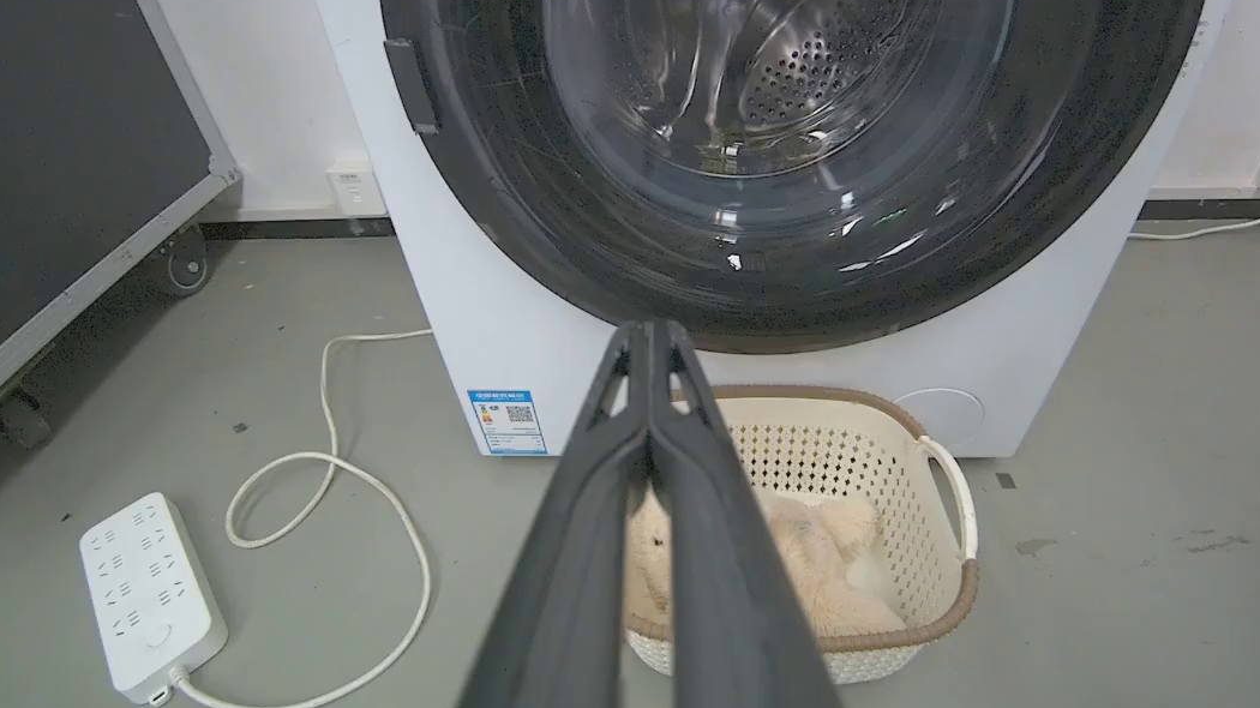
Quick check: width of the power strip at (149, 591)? approx. 0.109 meters
